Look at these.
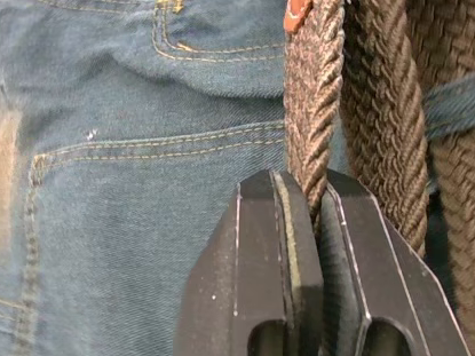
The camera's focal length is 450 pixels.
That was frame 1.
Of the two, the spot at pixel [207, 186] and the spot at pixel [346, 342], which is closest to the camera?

the spot at pixel [346, 342]

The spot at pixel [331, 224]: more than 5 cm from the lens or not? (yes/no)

yes

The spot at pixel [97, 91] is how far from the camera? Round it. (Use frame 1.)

around 24 cm

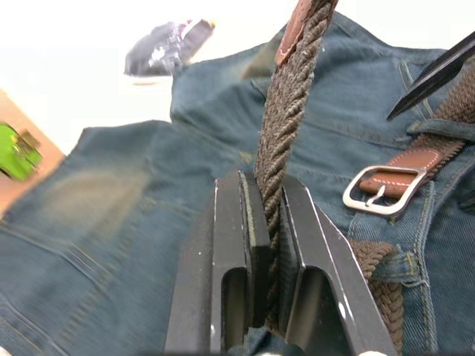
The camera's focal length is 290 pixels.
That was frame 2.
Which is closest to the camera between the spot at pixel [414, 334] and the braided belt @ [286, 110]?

the braided belt @ [286, 110]

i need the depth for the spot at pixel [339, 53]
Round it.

around 35 cm

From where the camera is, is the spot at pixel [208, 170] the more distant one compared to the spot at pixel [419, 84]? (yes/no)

yes

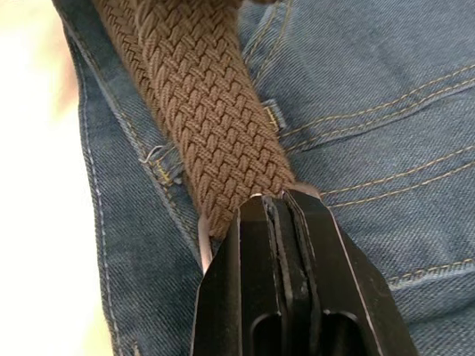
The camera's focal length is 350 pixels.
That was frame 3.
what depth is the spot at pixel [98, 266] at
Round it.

around 13 cm

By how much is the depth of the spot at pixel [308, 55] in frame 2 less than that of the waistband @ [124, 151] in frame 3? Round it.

8 cm

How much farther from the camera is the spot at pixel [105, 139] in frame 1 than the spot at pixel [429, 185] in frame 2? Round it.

3 cm

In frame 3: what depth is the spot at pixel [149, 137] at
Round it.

around 15 cm

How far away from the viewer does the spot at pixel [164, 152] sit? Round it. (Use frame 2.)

around 33 cm

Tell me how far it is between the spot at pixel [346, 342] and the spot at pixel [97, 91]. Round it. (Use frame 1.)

around 21 cm

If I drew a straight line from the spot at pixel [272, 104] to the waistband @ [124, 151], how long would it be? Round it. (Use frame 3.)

around 7 cm

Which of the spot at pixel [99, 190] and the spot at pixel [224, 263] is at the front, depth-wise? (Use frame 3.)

the spot at pixel [224, 263]

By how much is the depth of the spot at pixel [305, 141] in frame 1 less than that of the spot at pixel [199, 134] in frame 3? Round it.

3 cm

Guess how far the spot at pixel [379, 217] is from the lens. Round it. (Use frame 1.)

around 7 cm

